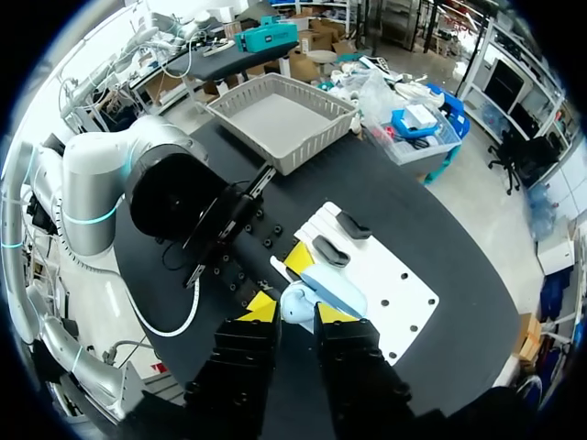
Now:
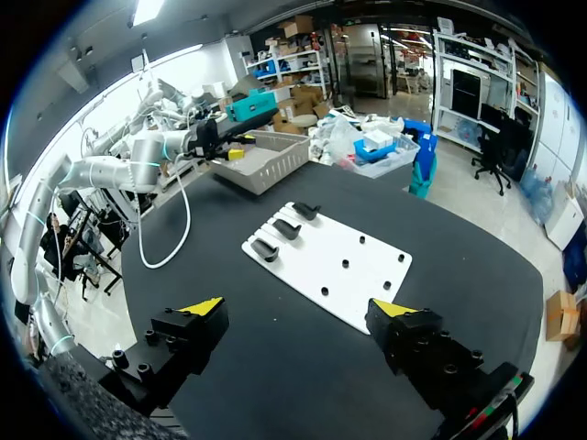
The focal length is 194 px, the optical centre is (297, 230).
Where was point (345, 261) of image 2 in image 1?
[385, 301]
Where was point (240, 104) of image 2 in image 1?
[253, 34]
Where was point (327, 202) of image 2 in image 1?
[371, 208]
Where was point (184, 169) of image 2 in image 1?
[178, 97]
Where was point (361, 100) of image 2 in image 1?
[384, 45]
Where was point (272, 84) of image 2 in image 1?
[289, 13]
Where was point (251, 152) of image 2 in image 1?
[270, 100]
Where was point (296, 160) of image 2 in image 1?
[335, 134]
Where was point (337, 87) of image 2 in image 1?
[362, 28]
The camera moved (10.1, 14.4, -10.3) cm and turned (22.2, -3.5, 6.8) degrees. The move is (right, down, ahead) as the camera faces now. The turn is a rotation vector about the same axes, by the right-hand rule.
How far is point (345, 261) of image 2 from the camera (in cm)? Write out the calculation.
In image 1: (385, 301)
Lens distortion: too large to triangulate
Depth ≈ 31.6 cm
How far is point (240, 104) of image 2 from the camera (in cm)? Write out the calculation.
In image 1: (253, 34)
Lens distortion: too large to triangulate
Depth ≈ 116.5 cm
